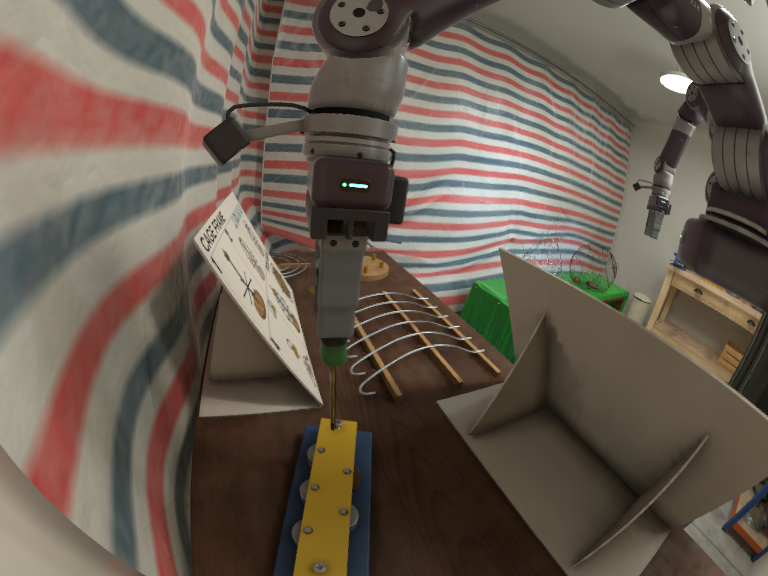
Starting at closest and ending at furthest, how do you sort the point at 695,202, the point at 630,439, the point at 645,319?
1. the point at 630,439
2. the point at 695,202
3. the point at 645,319

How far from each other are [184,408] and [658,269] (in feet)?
13.451

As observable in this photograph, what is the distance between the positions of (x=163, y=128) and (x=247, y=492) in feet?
1.547

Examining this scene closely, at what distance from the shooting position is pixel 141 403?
10.49 inches

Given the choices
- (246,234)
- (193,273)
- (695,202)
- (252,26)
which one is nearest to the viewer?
(246,234)

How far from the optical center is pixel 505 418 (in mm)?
432

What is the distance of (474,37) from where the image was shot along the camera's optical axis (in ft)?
5.223

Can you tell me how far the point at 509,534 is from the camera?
10.24 inches

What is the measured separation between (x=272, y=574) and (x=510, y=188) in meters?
2.470

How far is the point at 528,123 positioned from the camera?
1991mm

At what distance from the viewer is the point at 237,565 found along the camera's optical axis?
7.70 inches

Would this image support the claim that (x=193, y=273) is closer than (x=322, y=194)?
No

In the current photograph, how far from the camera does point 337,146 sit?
176 mm

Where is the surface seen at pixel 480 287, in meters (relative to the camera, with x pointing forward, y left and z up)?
(1.989, -0.646, 0.003)

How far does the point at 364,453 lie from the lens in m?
0.347

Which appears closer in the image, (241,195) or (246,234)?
(246,234)

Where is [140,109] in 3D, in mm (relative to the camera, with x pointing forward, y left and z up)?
(231, 279, 205)

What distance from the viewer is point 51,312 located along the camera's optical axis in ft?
0.380

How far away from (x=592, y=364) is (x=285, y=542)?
39.2 cm

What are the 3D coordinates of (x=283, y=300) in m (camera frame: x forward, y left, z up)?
(0.602, 0.204, -0.025)

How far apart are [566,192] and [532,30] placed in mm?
1471

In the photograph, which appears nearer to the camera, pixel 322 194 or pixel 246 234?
pixel 322 194

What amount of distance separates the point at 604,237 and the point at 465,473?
3.711 metres
